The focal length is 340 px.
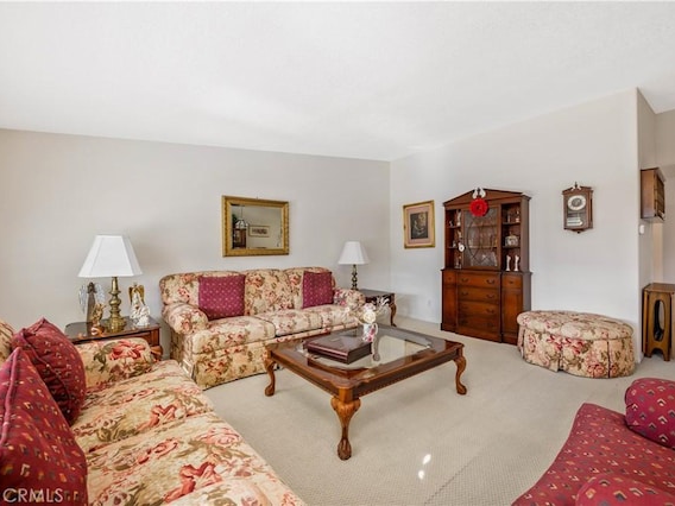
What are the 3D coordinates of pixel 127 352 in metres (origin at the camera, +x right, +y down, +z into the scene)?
(-1.26, 0.59, 2.02)

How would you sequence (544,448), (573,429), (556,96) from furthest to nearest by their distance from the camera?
1. (556,96)
2. (544,448)
3. (573,429)

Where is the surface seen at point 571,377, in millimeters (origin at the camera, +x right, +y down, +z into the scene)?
(2094, 1112, 2988)

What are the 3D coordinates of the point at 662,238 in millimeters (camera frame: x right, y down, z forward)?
(4680, -215, 4787)

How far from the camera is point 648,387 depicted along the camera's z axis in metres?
1.42

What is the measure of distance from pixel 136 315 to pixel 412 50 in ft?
10.4

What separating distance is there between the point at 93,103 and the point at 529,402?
4250mm

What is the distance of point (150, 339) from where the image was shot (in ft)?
9.65

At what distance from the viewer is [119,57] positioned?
2240 millimetres

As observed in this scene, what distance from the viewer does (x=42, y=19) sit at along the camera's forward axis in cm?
185

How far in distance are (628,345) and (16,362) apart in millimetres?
4088

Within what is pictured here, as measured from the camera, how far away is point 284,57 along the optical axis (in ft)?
7.70

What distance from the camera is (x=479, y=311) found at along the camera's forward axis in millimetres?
4154

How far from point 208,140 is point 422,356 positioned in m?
3.30

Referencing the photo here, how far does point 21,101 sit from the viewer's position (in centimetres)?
269

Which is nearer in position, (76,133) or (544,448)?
(544,448)

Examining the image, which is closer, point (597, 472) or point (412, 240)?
point (597, 472)

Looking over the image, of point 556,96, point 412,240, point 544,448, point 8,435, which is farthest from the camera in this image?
point 412,240

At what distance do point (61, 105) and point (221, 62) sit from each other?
1.55 metres

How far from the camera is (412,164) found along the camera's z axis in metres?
5.31

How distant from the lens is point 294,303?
13.8ft

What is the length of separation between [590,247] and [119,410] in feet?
13.8
